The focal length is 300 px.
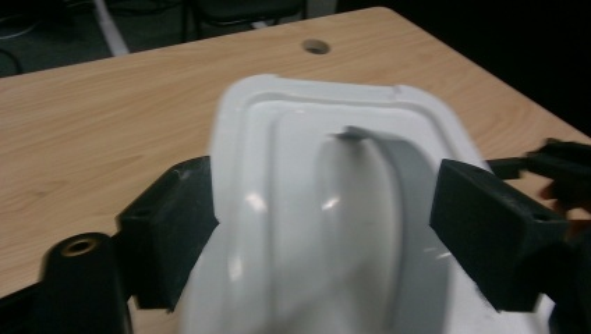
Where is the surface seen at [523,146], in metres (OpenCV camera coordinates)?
(0.315, -0.028, 0.415)

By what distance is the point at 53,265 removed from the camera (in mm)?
57

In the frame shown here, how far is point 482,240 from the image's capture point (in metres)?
0.08

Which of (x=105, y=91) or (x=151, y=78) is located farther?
(x=151, y=78)

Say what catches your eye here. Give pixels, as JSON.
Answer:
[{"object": "lid", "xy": [300, 209]}, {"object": "grey handle", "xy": [407, 173]}]

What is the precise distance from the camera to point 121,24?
1.61 metres

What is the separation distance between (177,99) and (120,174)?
0.420ft

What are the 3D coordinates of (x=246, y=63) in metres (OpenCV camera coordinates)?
(-0.075, -0.158, 0.458)

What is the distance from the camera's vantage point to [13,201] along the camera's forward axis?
0.28 metres

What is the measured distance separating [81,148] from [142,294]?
0.32m

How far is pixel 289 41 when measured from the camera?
1.688ft

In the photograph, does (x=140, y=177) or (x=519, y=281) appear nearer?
(x=519, y=281)

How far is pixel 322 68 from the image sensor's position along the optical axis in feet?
1.56

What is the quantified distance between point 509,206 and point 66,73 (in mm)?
495

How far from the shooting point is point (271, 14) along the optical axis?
1041 mm

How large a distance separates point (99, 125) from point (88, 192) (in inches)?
3.70

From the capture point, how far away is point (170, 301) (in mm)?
70

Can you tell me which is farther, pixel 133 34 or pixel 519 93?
pixel 133 34
